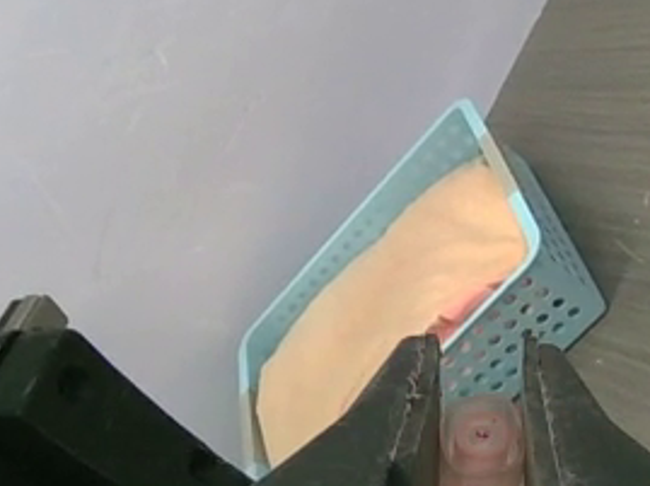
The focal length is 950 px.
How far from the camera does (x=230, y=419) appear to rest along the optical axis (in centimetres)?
86.0

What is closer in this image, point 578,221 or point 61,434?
point 61,434

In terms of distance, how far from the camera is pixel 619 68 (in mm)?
709

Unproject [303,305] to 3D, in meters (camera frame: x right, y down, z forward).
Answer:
(-0.016, 0.052, 0.803)

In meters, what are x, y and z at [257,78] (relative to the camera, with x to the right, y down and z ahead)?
(-0.054, -0.138, 0.818)

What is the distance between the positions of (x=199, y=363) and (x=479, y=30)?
0.401 meters

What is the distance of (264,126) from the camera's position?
828 mm

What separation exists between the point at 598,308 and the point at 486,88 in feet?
1.202

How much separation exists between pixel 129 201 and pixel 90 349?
60.7 cm

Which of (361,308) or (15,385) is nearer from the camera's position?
(15,385)

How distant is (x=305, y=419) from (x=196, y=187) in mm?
231

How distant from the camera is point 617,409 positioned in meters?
0.557

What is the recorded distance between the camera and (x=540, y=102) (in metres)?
0.778

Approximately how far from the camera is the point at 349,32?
0.845m

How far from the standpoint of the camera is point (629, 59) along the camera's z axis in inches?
27.67

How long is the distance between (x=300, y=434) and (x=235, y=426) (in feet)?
0.618

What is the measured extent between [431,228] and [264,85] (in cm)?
21.9

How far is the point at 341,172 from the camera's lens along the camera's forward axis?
0.863 meters

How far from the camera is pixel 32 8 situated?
0.742m

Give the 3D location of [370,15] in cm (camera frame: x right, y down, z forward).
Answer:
(4.2, -20.2, 85.1)

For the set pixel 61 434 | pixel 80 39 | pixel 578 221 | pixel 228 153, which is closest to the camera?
pixel 61 434

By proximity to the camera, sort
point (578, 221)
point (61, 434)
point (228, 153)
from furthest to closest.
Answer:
point (228, 153), point (578, 221), point (61, 434)

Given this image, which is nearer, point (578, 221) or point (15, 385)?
point (15, 385)
